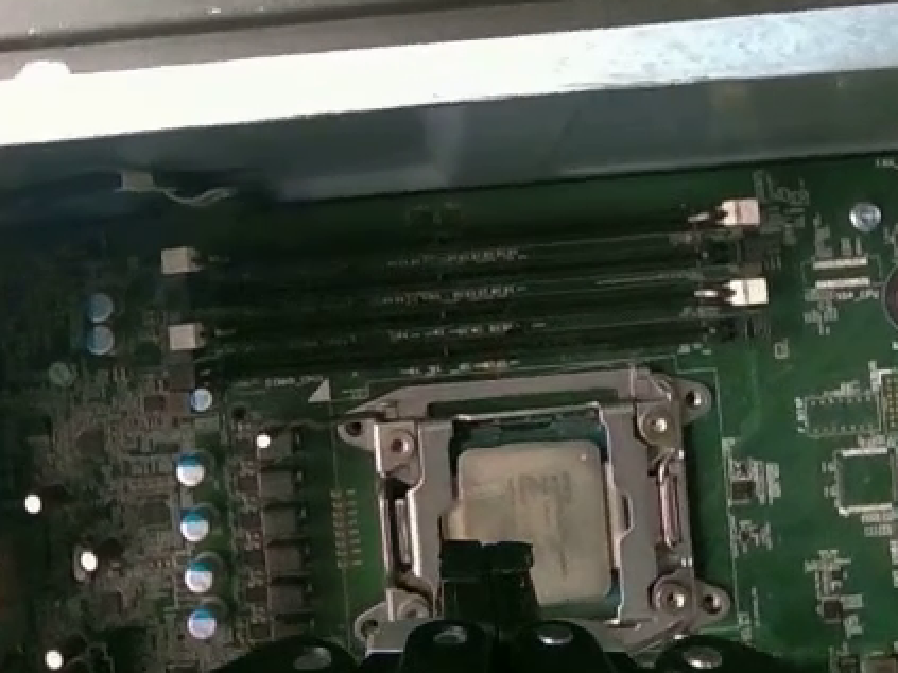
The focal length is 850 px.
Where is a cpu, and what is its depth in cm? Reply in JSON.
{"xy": [555, 495], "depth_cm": 22.4}
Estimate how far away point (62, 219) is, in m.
0.224
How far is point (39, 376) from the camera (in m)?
0.238
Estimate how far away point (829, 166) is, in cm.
23.4
